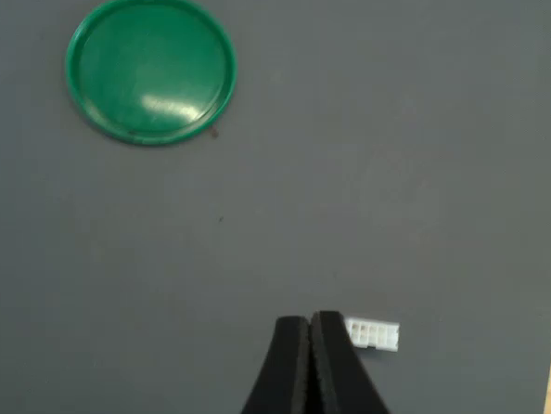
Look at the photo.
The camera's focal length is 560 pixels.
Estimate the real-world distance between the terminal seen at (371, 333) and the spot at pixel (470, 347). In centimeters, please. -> 5.4 centimeters.
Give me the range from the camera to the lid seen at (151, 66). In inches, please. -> 12.1 inches.
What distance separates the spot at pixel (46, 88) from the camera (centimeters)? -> 30.2 centimeters.
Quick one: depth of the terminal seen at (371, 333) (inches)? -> 11.4 inches.
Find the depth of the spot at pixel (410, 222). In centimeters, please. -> 30.6 centimeters.
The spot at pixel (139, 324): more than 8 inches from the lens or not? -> Yes.
